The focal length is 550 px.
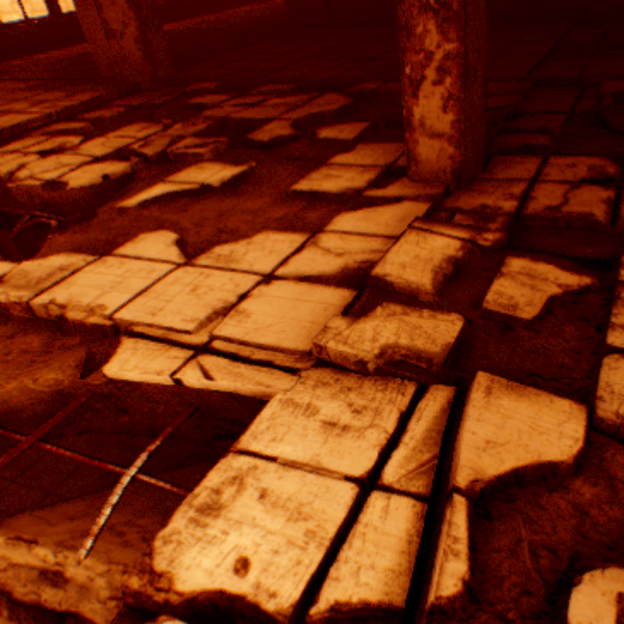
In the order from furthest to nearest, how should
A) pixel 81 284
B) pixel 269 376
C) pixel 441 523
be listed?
pixel 81 284, pixel 269 376, pixel 441 523

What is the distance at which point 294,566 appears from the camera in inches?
58.8

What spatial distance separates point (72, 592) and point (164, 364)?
213cm

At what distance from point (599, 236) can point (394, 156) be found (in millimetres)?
1856

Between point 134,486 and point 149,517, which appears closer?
point 149,517

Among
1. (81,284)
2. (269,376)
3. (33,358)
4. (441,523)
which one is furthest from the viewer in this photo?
(81,284)

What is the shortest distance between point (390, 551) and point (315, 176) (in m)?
3.21

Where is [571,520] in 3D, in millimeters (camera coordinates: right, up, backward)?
(797, -639, -1509)

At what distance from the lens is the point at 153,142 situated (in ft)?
18.6

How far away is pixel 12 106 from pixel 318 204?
18.3ft

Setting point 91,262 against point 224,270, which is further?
point 91,262

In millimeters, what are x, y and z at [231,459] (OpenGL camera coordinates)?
(-268, -516, -1917)

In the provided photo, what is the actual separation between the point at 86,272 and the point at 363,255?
155 cm

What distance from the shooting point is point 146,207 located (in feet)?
14.1

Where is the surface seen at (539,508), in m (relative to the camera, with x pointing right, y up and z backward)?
(0.70, -0.60, -1.53)

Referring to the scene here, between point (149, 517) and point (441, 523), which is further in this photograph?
point (149, 517)

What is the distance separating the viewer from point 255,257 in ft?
10.5

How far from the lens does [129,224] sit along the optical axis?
412 cm

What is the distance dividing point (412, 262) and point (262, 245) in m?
0.99

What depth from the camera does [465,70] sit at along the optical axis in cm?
340

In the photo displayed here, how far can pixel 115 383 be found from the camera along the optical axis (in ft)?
8.62

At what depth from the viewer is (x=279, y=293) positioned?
9.22 feet

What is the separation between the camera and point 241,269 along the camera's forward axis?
310 cm
